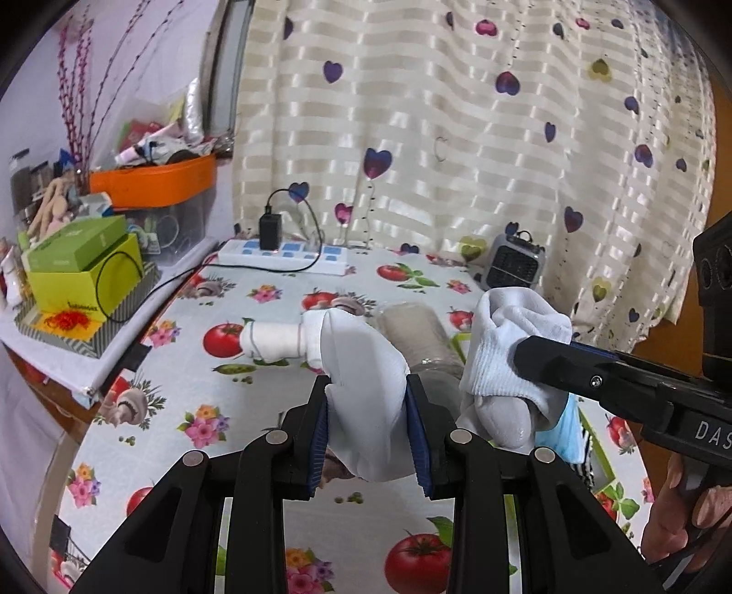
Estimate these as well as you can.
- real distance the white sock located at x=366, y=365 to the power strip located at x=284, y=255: 454 mm
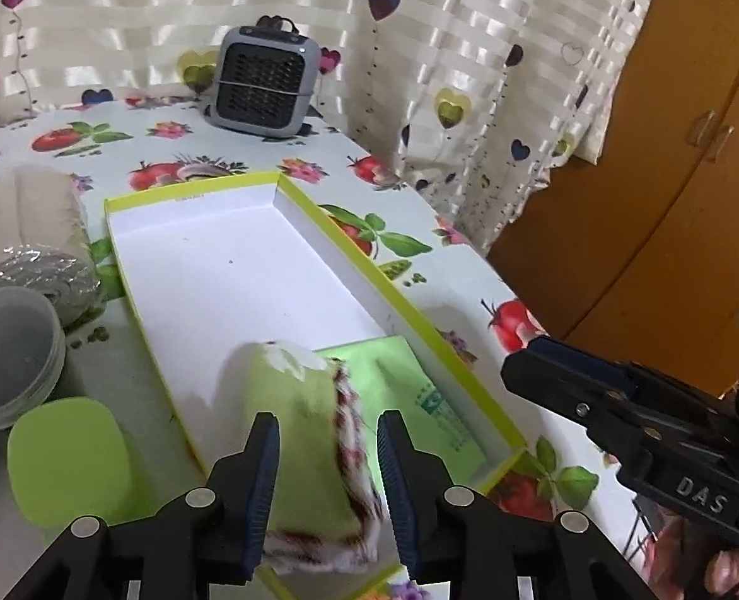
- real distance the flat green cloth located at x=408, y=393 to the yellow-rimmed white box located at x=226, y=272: 146 mm
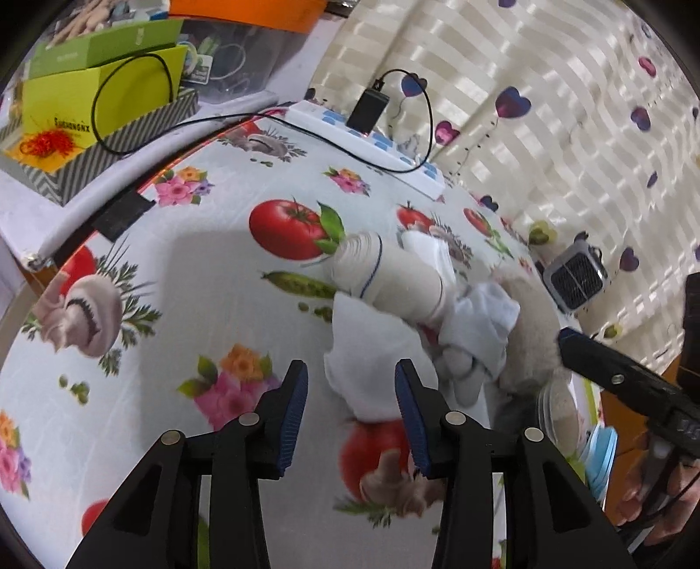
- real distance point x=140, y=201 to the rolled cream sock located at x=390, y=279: 202 mm
